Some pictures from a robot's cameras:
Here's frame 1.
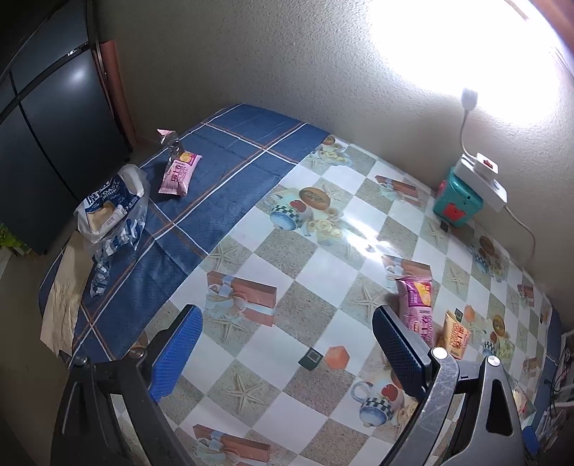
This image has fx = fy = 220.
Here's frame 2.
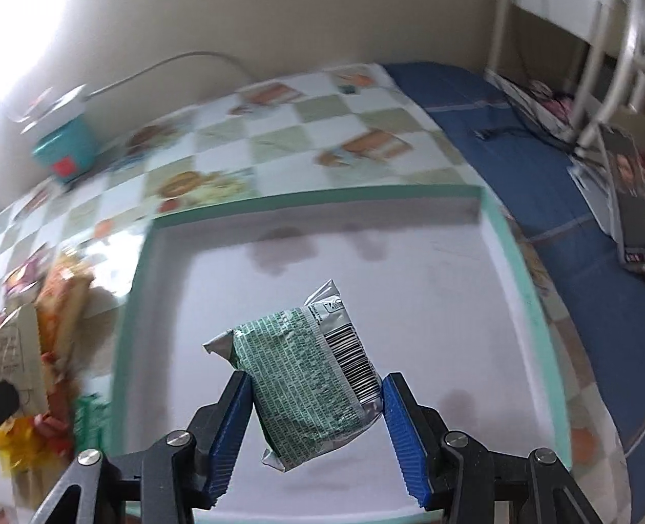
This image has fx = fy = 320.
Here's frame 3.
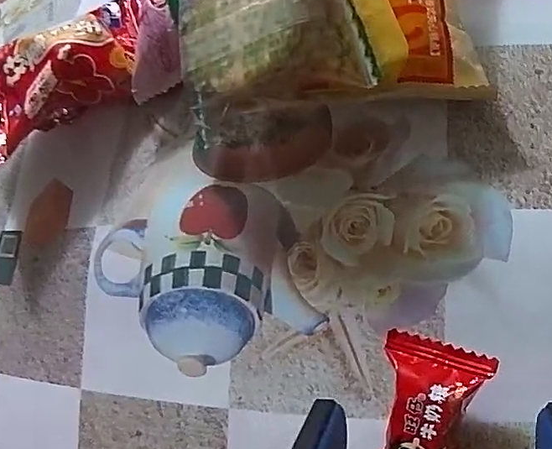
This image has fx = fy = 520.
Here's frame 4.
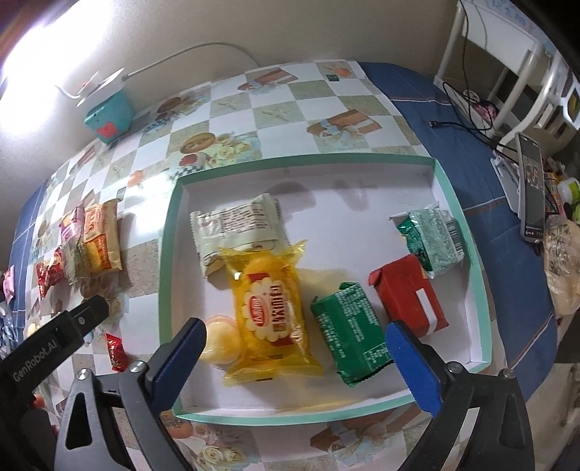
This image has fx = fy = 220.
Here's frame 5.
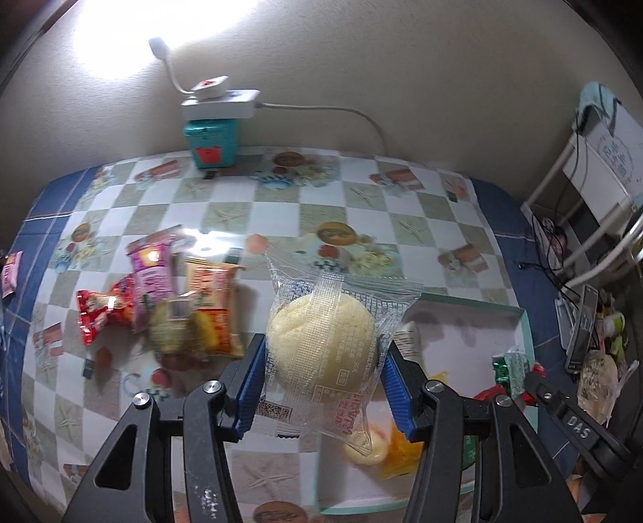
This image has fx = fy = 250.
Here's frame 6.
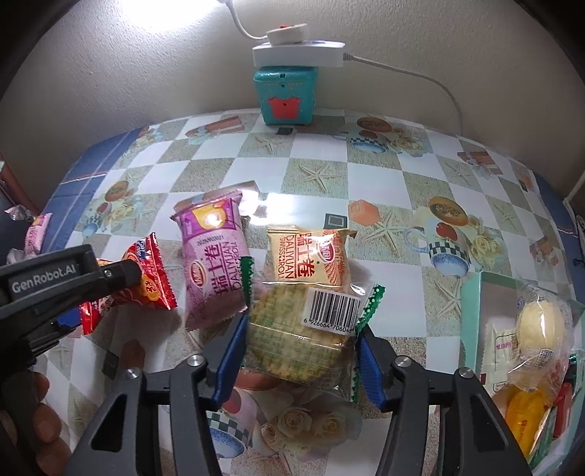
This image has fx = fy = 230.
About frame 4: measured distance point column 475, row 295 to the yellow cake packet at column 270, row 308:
193 mm
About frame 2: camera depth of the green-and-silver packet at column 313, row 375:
112 mm
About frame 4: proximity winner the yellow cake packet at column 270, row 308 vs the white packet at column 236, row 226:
The yellow cake packet
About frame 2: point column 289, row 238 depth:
251 mm
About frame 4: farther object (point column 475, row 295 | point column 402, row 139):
Point column 402, row 139
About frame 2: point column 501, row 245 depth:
221 mm
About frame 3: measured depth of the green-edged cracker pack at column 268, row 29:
133 mm
